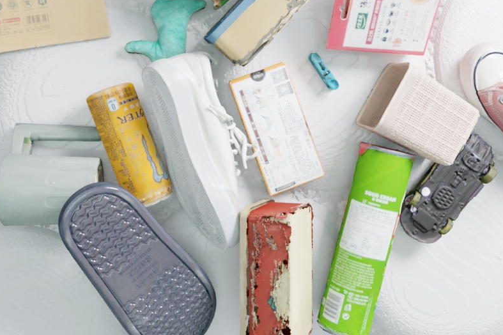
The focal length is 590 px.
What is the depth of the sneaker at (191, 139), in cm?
70.3
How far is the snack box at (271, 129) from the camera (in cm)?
73.3
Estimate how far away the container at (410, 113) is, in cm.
72.2
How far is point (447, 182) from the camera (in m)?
0.734
